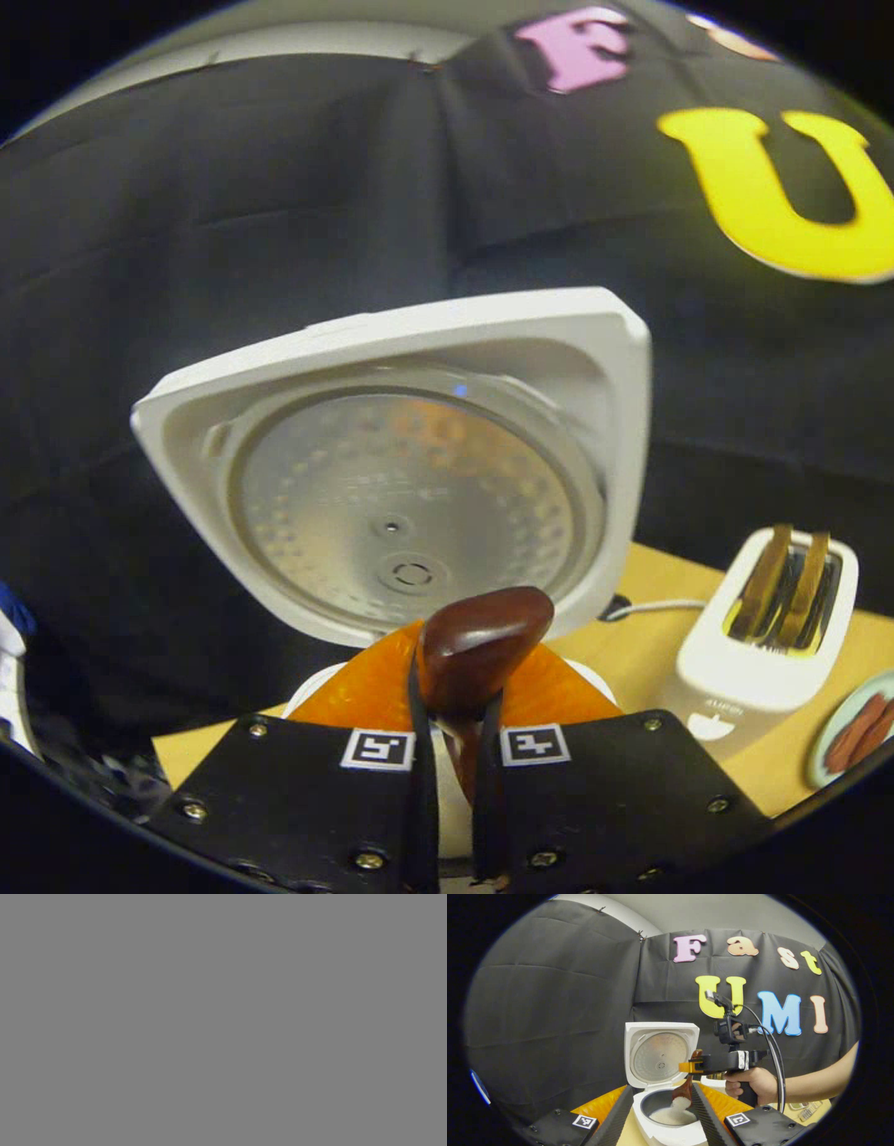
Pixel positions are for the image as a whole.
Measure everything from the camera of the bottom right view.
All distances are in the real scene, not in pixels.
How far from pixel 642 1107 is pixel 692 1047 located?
0.294 metres

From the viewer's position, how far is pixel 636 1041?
1.177 ft

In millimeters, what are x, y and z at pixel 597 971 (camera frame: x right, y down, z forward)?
(-490, -391, 765)

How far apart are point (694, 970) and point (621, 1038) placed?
0.817 meters

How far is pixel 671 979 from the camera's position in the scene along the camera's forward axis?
40.25 inches

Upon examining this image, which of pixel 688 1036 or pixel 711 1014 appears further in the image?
pixel 711 1014

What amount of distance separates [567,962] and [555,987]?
201 mm

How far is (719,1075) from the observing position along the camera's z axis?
0.537 m

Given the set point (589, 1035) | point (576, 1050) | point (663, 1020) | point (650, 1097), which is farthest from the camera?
point (663, 1020)

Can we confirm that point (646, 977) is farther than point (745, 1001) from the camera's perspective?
Yes

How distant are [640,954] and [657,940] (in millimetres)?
240

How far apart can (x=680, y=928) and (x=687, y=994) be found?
2.503 metres

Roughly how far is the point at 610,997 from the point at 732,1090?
36.78 inches

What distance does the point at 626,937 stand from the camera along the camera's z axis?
98.7 cm

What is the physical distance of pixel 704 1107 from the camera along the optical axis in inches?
3.41

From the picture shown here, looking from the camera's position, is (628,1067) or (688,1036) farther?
(688,1036)

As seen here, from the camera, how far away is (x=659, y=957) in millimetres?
1092

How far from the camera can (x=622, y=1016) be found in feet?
3.203

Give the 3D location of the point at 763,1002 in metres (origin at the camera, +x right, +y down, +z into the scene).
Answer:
(0.633, -0.146, 0.742)

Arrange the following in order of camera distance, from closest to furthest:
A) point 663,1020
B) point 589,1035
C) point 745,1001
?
point 589,1035 < point 745,1001 < point 663,1020

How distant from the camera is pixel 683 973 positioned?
994 millimetres

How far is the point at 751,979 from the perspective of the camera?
0.790 metres

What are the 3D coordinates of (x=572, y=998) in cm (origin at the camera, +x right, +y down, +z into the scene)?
(-56.5, -15.4, 61.8)
